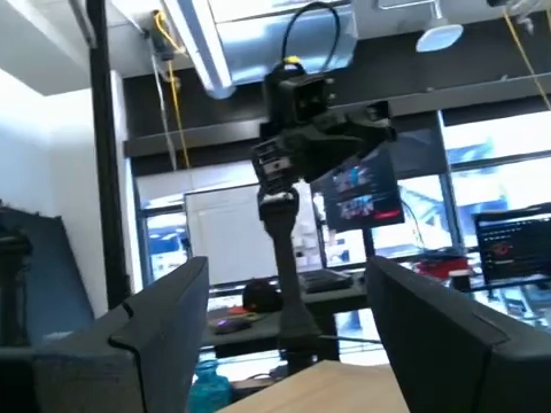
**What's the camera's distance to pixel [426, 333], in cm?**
Looks like 7.7 cm.

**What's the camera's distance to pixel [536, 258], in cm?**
Looks like 220.9 cm.

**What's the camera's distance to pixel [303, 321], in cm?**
Looks like 73.6 cm.

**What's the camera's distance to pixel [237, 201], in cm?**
Looks like 369.4 cm.

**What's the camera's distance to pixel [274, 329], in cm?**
Looks like 121.0 cm.

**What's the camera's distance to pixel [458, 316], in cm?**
Looks like 7.0 cm.

